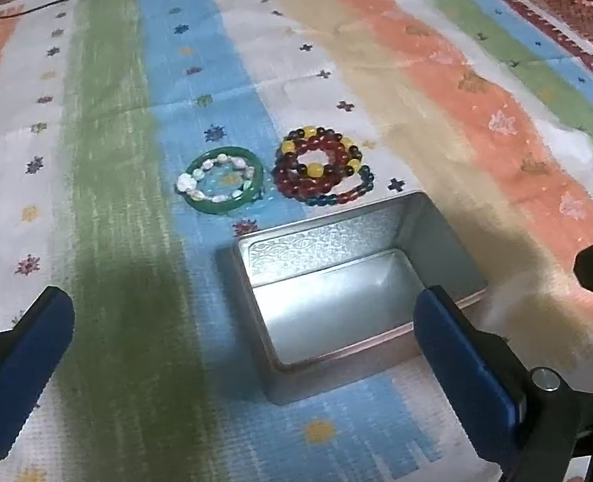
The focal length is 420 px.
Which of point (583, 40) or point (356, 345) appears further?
point (583, 40)

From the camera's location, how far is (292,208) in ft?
1.175

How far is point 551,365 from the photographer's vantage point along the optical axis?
0.851 feet

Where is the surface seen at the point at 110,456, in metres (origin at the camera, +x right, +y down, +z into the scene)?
(-0.109, 0.140, 0.219)

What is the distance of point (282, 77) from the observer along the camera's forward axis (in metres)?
0.455

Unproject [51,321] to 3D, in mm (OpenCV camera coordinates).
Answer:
(-63, 23, 95)

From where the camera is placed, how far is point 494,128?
440 mm

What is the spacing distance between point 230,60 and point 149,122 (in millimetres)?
141

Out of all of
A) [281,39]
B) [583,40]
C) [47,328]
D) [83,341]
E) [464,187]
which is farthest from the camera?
[583,40]

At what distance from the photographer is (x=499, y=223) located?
1.168 ft

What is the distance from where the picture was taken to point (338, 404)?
0.844 ft

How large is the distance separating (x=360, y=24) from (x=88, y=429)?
587mm

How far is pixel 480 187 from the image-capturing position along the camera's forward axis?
1.256ft

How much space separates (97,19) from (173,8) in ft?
0.401

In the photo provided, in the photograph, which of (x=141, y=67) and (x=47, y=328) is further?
(x=141, y=67)

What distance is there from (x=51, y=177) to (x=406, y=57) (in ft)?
1.481

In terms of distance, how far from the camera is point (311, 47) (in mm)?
497

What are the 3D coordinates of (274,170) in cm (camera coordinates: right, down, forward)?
(-2.0, -6.4, 37.7)

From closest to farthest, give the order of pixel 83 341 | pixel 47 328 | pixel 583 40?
pixel 47 328, pixel 83 341, pixel 583 40

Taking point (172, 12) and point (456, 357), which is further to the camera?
point (172, 12)

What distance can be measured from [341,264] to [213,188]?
13.1cm

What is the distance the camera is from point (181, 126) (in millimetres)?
402
